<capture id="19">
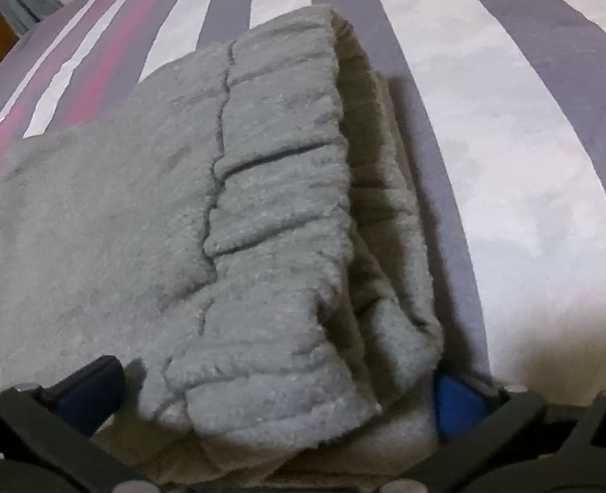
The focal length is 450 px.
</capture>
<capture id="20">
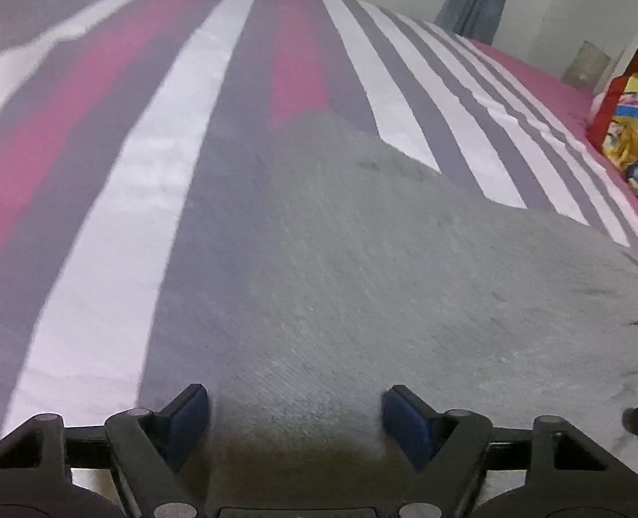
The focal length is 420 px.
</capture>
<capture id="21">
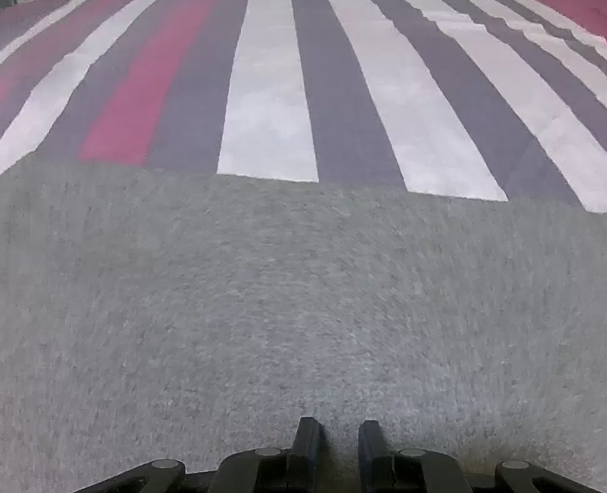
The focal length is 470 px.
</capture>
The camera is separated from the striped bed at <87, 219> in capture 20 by 8.0 inches.
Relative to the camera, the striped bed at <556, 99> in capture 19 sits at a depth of 6.4 inches.
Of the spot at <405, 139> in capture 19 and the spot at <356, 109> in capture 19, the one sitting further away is the spot at <405, 139> in capture 19.
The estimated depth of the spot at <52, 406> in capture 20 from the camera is 5.2 inches.
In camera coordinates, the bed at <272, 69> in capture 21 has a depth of 15.2 inches.
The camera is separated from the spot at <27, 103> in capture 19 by 20.8 inches.
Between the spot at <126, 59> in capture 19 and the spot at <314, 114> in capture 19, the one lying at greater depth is the spot at <126, 59> in capture 19.
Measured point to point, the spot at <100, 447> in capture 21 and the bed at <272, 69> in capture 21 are 13.0 inches apart.
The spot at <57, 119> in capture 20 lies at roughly 10.2 inches from the camera.
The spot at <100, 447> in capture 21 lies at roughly 6.0 inches from the camera.
